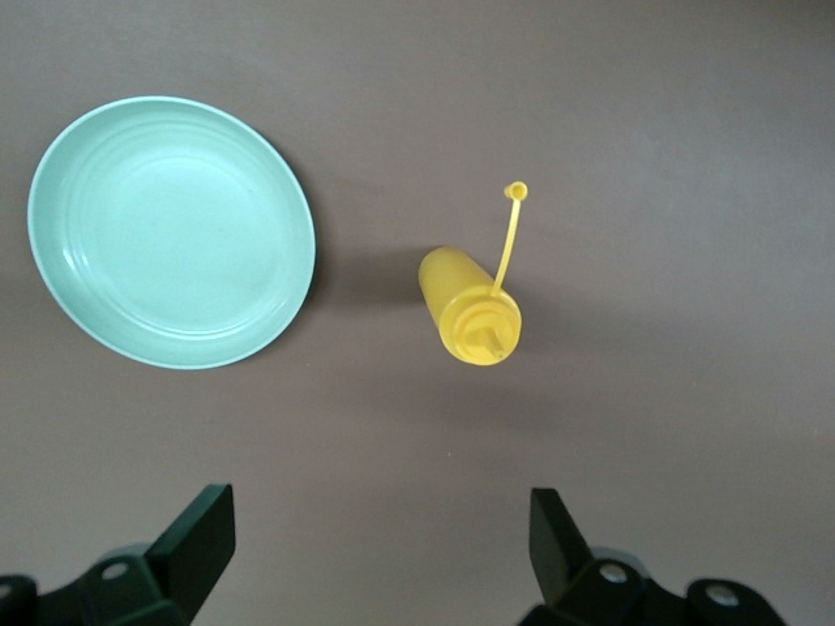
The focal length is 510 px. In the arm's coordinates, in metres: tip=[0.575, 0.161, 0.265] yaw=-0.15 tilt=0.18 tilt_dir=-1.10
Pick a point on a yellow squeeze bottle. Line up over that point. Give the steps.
Yellow squeeze bottle: at (476, 316)
Going straight down, the gripper lands at: (370, 303)
Error right in the image ≈ 0.055 m
Error up in the image ≈ 0.028 m (measured in the arm's xy plane; from this camera angle, the point appears below the landing spot)
Image right, in the arm's axes = (cos(yaw), sin(yaw)) = (cos(-0.15), sin(-0.15)) = (0.989, -0.149)
Image up, in the arm's axes = (-sin(yaw), cos(yaw)) = (0.149, 0.989)
Move = error right · image right + error up · image up = 0.055 · (0.989, -0.149) + 0.028 · (0.149, 0.989) = (0.059, 0.019) m
New position = tip + move = (0.575, 0.161) + (0.059, 0.019) = (0.634, 0.180) m
Length of the move = √(0.059² + 0.019²) = 0.062 m
Lined up to begin with (within 0.02 m)? 0.062 ≥ 0.02, so no
